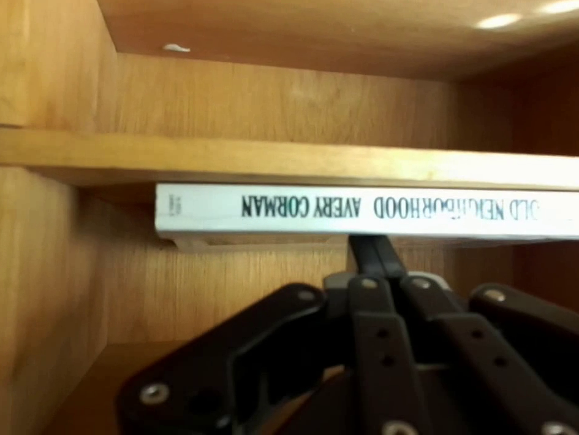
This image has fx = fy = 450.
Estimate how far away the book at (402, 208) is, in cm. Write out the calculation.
Actual size ≈ 1.5 cm
Endpoints: (402, 235), (403, 188)
Apparent size = √((403 − 402)² + (235 − 188)²) = 47 px
Depth = focal length × actual size / apparent size = 450 × 1.5 / 47 = 14.4 cm
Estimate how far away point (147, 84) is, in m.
0.253
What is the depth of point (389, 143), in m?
0.286
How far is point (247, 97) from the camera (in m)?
0.266
